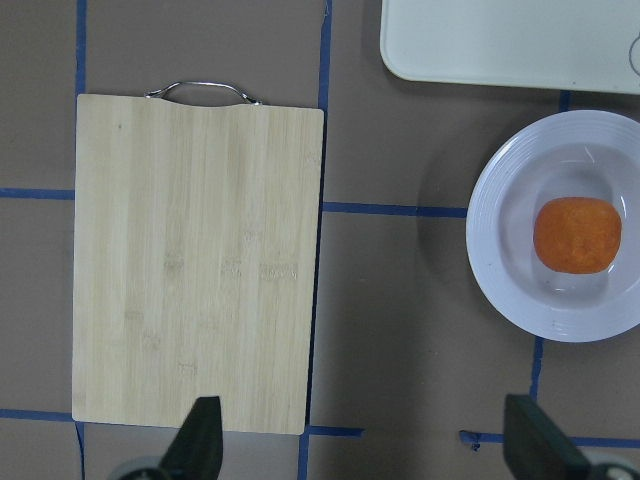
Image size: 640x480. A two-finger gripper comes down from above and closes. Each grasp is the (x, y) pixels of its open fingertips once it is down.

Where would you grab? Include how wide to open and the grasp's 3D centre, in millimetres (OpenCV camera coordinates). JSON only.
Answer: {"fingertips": [[559, 280], [586, 188]], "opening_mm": 87, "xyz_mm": [232, -6, 430]}

